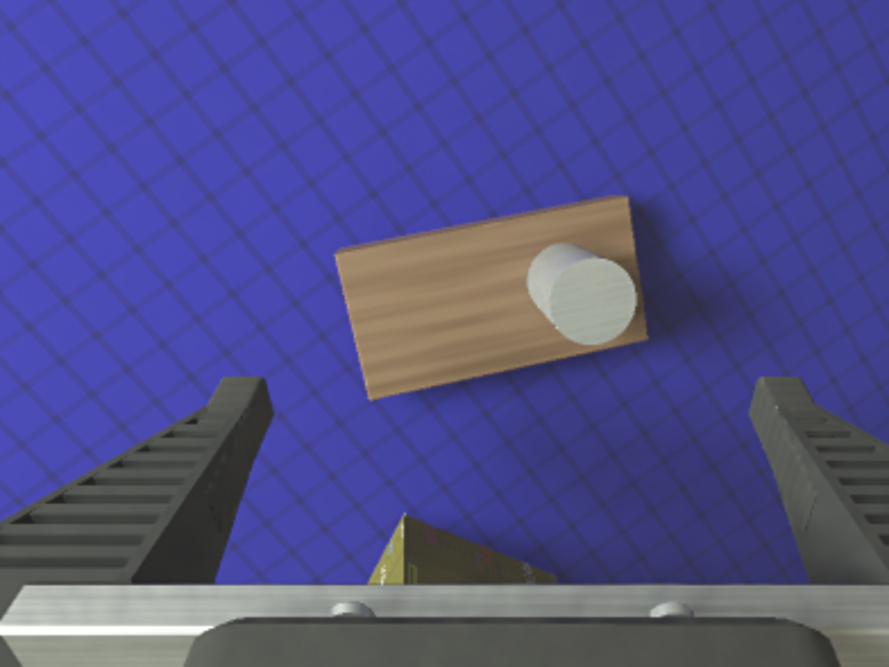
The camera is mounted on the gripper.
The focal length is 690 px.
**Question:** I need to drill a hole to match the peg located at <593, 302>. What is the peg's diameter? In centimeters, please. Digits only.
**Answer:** 1.8

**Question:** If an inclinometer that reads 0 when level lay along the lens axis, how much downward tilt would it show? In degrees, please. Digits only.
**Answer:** 76

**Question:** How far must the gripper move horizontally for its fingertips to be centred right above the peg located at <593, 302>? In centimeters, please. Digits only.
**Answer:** 2.3

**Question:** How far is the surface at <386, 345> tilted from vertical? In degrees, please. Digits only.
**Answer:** 90

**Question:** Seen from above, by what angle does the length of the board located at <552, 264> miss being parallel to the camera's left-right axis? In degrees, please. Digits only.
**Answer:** 11

